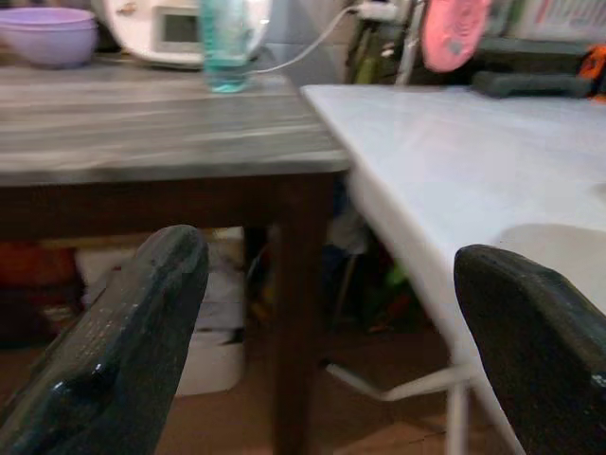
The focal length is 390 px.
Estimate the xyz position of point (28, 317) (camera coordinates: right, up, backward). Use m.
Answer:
(-0.683, -0.219, -0.945)

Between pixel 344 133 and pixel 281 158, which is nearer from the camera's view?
pixel 281 158

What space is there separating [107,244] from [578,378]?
933mm

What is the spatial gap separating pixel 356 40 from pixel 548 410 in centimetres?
90.0

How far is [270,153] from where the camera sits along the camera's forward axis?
38.5cm

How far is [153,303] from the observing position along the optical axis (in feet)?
0.22

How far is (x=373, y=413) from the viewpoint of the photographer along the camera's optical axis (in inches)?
35.19

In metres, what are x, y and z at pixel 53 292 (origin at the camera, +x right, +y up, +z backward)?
(-0.605, -0.154, -0.919)

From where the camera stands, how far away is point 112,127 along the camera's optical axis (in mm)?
424

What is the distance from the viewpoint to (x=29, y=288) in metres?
0.90

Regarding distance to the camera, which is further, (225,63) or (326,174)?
(225,63)

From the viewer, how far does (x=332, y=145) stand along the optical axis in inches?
16.12

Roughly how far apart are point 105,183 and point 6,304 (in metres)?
0.81

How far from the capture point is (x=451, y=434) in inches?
22.52

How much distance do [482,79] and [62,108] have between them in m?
0.64

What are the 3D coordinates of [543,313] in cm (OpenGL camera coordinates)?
(4.2, -1.5, -6.9)

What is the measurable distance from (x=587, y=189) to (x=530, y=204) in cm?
8.1

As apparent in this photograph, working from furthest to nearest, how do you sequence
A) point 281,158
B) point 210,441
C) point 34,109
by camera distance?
point 210,441
point 34,109
point 281,158

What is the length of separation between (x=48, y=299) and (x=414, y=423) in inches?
35.99

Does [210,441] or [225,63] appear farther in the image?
[210,441]

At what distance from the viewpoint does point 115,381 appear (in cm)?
5.7

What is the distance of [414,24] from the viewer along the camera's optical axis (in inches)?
25.29

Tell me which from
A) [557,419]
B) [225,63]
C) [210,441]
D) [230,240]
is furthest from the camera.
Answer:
[230,240]
